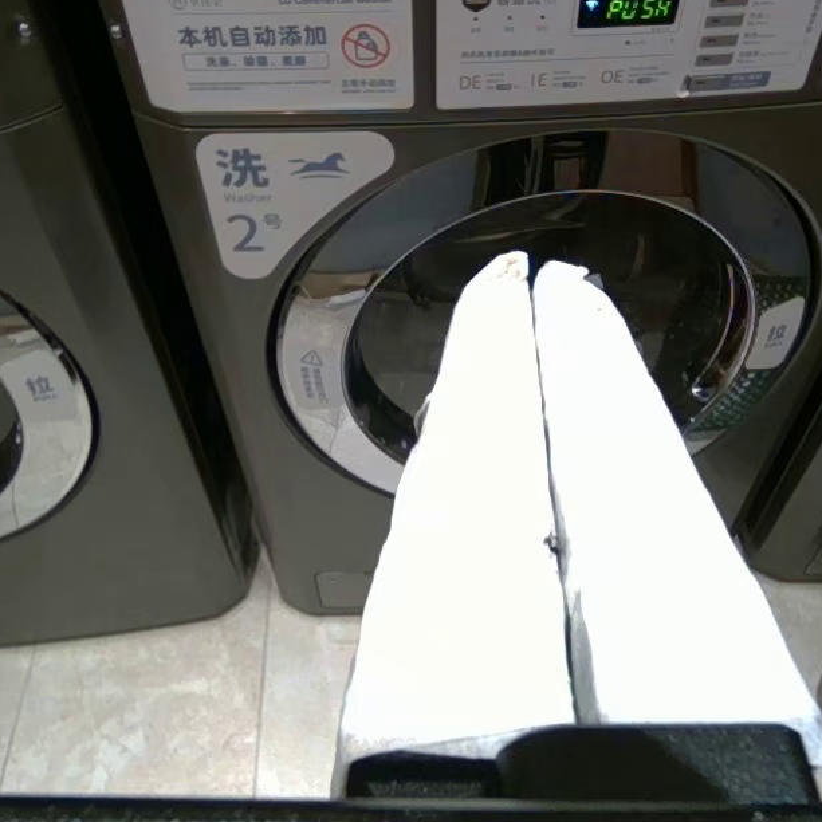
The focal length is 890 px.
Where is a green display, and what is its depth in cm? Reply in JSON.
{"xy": [606, 8], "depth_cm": 59.7}
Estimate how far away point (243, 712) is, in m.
1.211
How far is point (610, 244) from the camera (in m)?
0.798
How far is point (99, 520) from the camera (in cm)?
104.6
